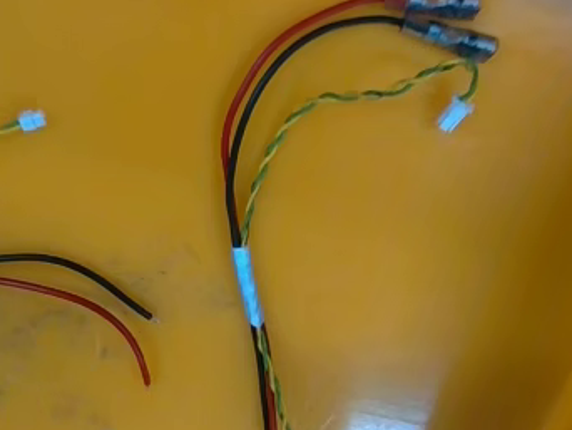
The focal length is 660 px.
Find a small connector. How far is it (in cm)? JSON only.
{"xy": [465, 44], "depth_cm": 15.6}
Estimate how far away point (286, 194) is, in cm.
17.2
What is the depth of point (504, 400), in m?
0.190
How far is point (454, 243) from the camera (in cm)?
17.5
